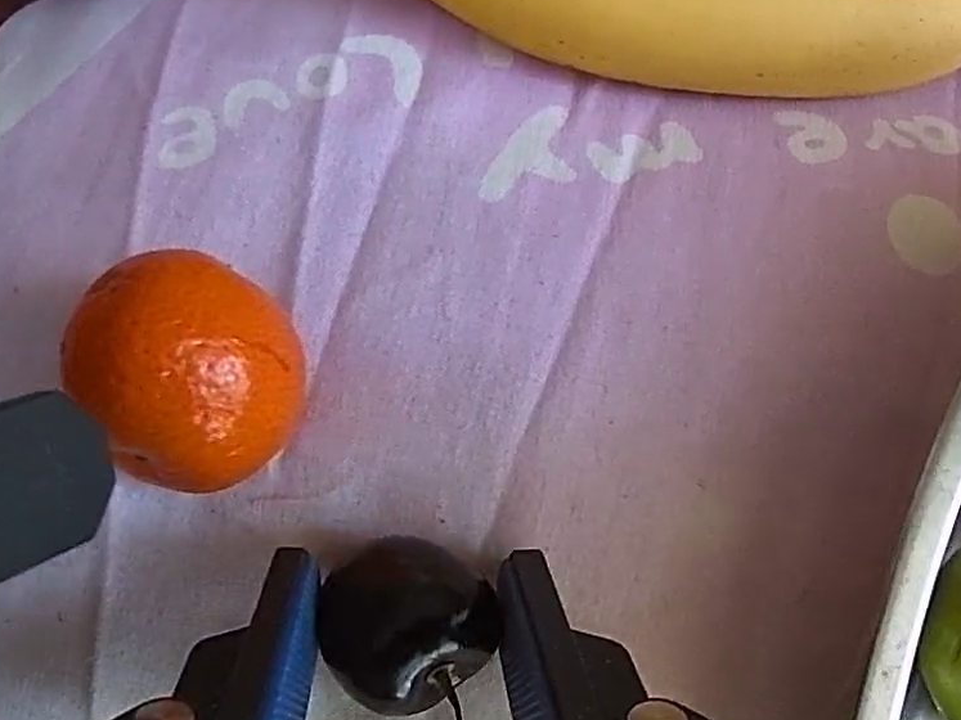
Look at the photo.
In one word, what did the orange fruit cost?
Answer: Unknown
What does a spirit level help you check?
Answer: Whether a surface is level
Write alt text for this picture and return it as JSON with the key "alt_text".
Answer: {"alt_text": "Gripper jaws around a glossy dark fruit on a pink cloth, with an orange citrus fruit to the left"}
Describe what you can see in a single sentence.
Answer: A gripper holds a dark, shiny round fruit with a thin stem above a pink cloth with pale lettering, with an orange citrus fruit and part of a yellow fruit nearby.
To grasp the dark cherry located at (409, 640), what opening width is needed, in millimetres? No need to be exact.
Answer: 26 mm
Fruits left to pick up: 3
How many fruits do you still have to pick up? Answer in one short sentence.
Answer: I have 3 fruits left to pick up.
